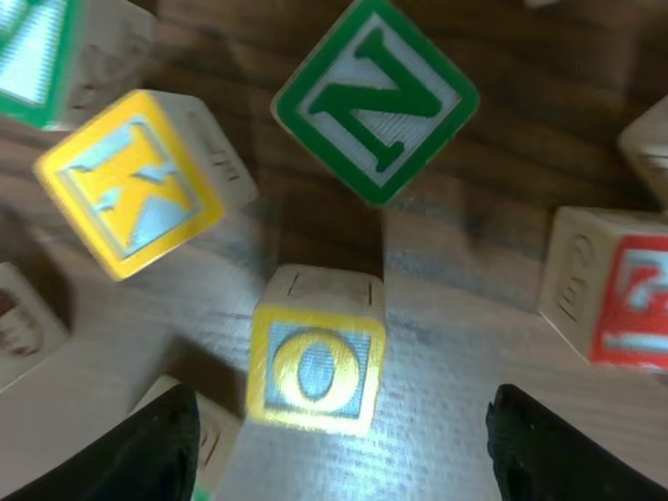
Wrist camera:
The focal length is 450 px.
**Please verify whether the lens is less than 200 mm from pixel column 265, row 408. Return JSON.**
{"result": true}

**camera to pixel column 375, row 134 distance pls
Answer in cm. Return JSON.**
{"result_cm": 8.7}

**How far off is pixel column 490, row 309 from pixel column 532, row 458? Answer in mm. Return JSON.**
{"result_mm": 56}

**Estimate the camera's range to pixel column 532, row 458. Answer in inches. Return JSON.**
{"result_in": 2.9}

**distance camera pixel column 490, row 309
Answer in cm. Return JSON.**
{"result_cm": 12.7}

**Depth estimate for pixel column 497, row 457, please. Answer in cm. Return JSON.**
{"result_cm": 9.2}

